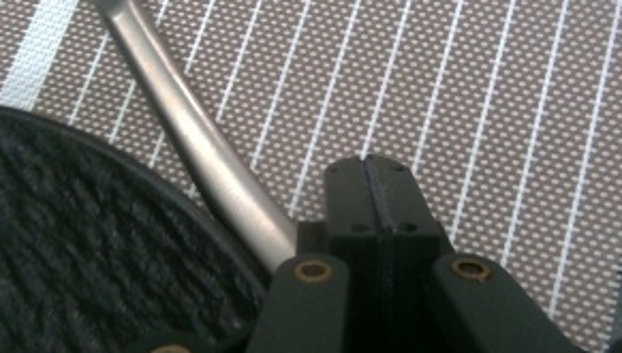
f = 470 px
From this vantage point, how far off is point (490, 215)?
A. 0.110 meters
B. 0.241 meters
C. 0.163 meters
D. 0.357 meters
A
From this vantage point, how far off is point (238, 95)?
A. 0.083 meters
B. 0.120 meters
B
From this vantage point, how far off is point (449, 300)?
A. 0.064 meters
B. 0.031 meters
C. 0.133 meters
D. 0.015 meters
A
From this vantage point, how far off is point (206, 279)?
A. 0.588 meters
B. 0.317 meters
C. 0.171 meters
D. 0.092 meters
D
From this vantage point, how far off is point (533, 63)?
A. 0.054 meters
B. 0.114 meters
B
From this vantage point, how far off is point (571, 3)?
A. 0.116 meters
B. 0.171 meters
A
